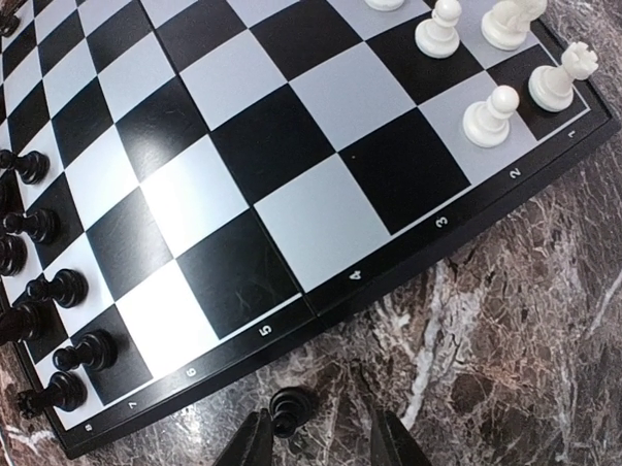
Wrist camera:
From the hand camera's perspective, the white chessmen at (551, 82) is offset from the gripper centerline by 0.10 m up.
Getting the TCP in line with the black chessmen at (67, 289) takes 0.10 m left and 0.02 m up.
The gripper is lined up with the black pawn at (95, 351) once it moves 0.08 m left and 0.01 m up.
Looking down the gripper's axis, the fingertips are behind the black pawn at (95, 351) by 0.02 m.
